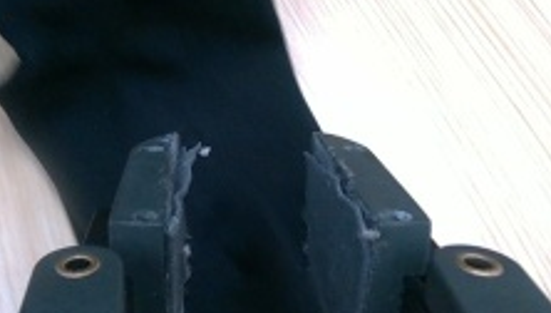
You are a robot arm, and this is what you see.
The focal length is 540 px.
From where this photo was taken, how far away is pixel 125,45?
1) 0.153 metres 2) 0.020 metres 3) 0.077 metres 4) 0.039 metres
1)
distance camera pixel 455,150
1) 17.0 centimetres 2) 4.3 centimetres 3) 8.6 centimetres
1)
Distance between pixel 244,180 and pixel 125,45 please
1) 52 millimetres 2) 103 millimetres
1)
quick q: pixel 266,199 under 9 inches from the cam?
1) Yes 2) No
1)
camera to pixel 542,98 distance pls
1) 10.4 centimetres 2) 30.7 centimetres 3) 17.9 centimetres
3)
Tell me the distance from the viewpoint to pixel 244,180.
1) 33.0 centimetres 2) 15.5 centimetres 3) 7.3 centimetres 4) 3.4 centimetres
2)
